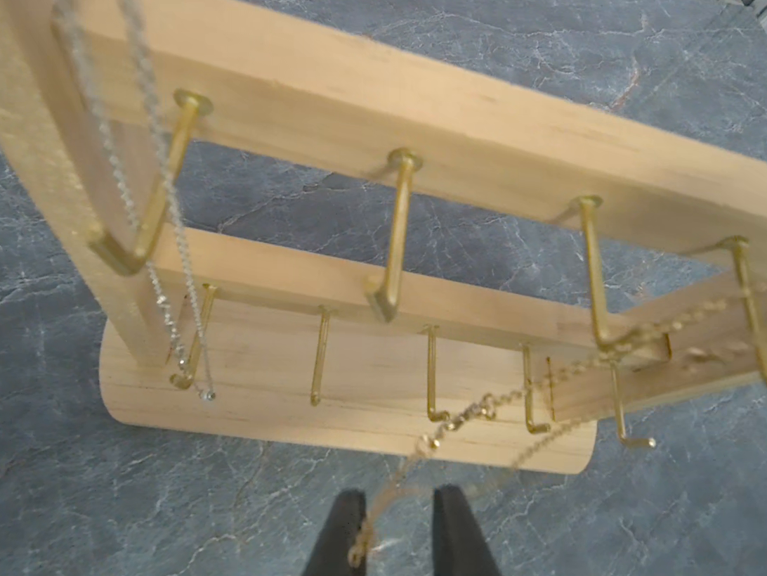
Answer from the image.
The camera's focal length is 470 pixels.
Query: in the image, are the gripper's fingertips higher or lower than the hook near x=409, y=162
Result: lower
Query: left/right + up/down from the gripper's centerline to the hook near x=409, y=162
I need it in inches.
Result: 0.1 inches to the right and 2.4 inches up
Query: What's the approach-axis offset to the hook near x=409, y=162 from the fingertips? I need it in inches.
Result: 1.0 inches
